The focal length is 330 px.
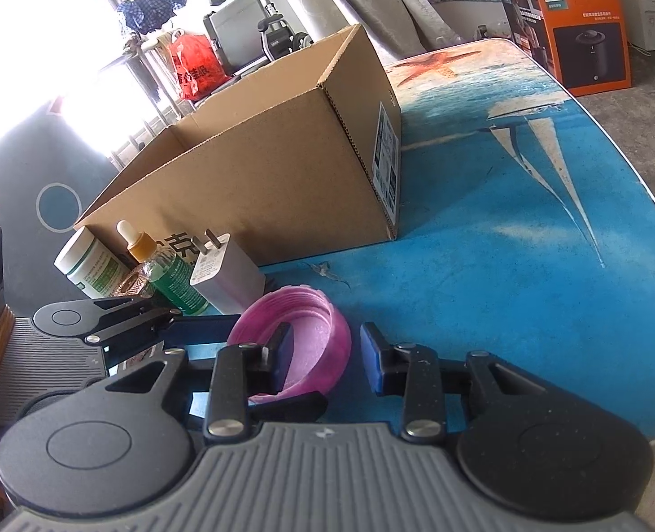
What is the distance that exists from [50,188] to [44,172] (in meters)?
0.078

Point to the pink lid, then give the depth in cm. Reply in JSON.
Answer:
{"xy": [303, 331], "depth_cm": 17.1}

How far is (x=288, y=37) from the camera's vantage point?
139.2 cm

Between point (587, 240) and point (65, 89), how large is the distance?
188.2cm

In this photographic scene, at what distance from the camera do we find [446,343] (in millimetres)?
162

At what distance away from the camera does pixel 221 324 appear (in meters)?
0.207

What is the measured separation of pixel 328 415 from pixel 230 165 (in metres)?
0.156

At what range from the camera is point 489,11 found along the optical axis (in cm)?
128.6

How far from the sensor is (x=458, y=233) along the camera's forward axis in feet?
0.675

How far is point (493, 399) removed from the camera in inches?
2.49

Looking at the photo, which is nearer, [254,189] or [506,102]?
[254,189]

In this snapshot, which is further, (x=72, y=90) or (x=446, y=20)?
(x=446, y=20)

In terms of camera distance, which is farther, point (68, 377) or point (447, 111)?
point (447, 111)

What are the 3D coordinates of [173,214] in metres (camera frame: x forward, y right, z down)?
(0.242, -0.120, -0.040)

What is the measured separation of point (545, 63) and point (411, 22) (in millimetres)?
587

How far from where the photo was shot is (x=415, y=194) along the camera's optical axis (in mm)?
251

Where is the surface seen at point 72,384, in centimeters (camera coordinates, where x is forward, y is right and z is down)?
(10.6, -10.9, 5.3)

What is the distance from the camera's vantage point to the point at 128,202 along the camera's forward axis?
0.241m
